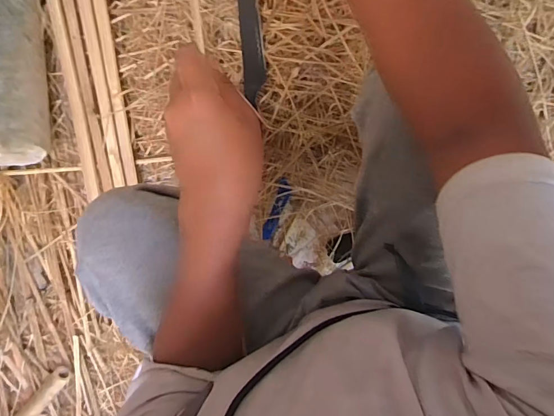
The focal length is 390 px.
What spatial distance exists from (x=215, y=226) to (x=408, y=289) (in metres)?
0.21

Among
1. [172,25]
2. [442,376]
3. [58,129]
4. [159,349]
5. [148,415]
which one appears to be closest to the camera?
[442,376]

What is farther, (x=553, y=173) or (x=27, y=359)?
(x=27, y=359)

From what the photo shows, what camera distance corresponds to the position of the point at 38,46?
79.3 centimetres

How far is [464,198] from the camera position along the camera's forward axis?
24.6 centimetres

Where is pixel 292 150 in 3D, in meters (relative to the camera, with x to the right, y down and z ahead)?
(0.031, -0.116, 0.784)

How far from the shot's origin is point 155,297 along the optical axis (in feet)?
1.38

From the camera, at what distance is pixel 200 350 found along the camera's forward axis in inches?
15.40

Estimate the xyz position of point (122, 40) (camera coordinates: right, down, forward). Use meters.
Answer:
(-0.315, -0.341, 0.785)

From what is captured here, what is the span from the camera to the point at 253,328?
1.506 feet

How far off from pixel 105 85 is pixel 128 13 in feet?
0.49

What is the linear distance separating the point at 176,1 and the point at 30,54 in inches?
12.52

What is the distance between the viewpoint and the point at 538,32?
2.220ft

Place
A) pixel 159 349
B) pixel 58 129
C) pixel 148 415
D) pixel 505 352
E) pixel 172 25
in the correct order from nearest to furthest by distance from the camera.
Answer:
pixel 505 352 < pixel 148 415 < pixel 159 349 < pixel 172 25 < pixel 58 129

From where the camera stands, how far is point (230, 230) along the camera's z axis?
32.3 cm

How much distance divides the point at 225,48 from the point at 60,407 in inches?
34.83

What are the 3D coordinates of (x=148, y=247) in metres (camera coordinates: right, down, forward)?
(-0.138, 0.043, 0.414)

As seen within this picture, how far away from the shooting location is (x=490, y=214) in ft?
0.76

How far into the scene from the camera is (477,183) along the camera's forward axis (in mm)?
245

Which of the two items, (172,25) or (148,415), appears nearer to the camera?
(148,415)

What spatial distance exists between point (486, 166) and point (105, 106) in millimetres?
768

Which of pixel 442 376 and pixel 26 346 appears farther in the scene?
pixel 26 346

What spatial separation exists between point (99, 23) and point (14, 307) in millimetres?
664
